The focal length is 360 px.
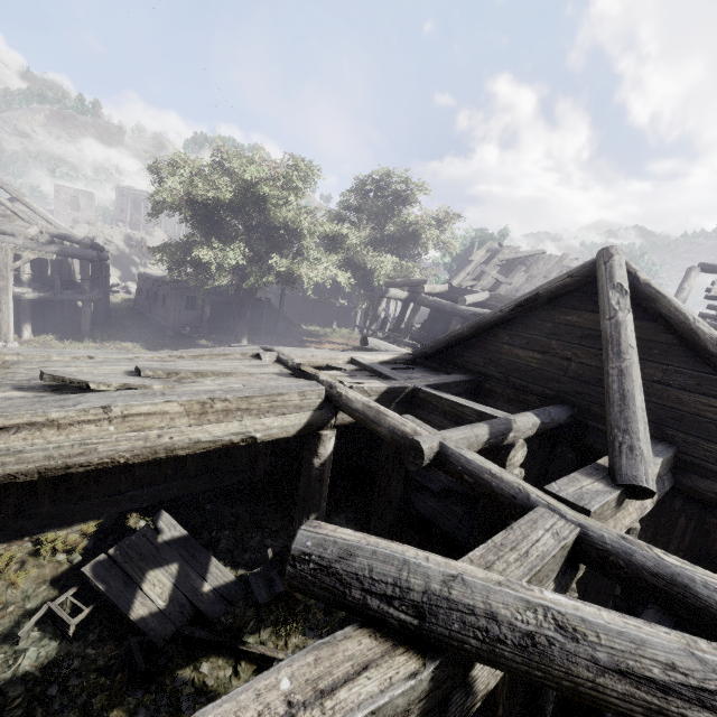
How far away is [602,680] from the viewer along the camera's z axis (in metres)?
1.74

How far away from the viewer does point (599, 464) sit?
482 cm

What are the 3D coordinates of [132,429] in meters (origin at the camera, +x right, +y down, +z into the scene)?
(-2.81, 0.88, 4.46)

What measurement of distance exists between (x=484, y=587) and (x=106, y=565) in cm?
685

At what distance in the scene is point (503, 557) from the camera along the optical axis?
2.82 m

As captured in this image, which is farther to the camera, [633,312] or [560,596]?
[633,312]

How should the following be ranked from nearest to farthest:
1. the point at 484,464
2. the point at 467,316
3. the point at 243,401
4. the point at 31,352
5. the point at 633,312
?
1. the point at 484,464
2. the point at 243,401
3. the point at 31,352
4. the point at 633,312
5. the point at 467,316

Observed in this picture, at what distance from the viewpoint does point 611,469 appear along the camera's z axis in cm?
444

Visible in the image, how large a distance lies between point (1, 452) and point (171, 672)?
14.4ft

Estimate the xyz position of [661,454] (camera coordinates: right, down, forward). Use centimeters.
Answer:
(481, 152, 570)

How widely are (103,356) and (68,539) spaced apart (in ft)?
11.5

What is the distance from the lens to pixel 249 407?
533 cm

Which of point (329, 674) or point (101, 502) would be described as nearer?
point (329, 674)

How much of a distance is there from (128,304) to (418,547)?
34011 mm

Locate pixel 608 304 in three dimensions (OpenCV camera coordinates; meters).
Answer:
(4.14, -0.90, 5.93)

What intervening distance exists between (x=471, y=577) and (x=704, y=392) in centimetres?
649

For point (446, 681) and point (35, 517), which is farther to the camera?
point (35, 517)

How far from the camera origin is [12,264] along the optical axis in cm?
1291

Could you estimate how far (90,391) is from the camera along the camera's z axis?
15.7 feet

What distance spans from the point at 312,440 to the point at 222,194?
1545 centimetres

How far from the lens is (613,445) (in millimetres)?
4562

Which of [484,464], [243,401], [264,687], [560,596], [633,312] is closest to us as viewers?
[264,687]

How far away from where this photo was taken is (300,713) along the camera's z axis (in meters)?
1.60
